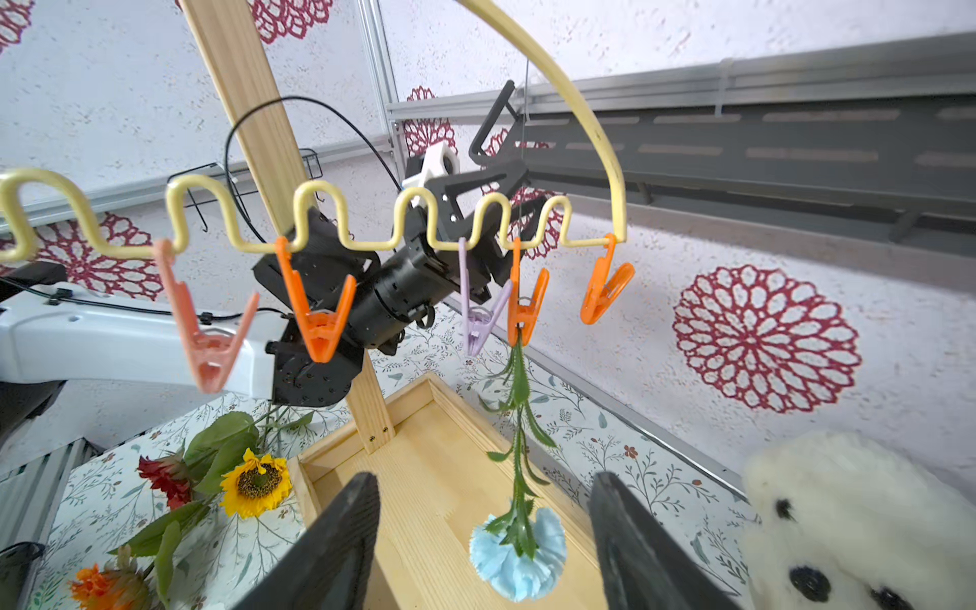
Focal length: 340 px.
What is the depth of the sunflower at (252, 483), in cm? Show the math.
True span: about 7.5 cm
Opposite edges: (235, 468), (277, 507)
Span in the image = sqrt((277 - 235)^2 + (507 - 468)^2) = 57 px
Depth = focal length * true span / span in the image = 340 * 7.5 / 57 = 44.7 cm
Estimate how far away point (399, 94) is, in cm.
75.5
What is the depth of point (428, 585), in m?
0.37
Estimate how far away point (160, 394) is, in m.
0.69
